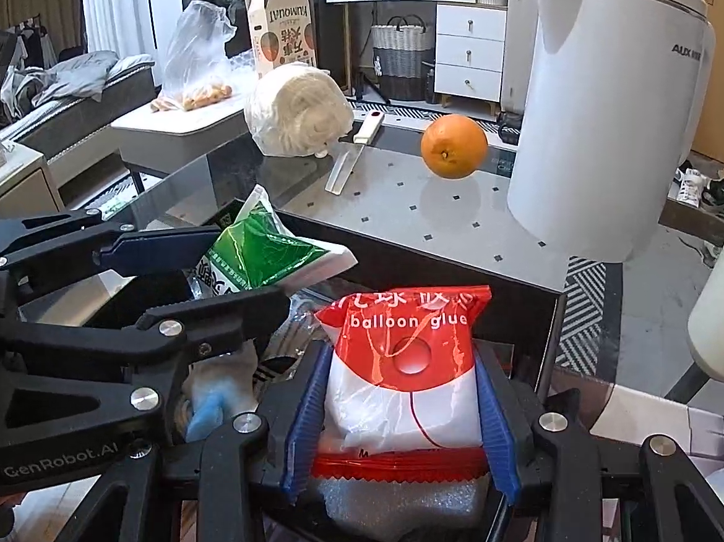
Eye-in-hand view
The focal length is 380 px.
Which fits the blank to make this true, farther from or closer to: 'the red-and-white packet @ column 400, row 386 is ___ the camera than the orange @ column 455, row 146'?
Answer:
Closer to
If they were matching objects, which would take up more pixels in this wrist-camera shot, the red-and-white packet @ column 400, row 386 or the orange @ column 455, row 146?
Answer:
The red-and-white packet
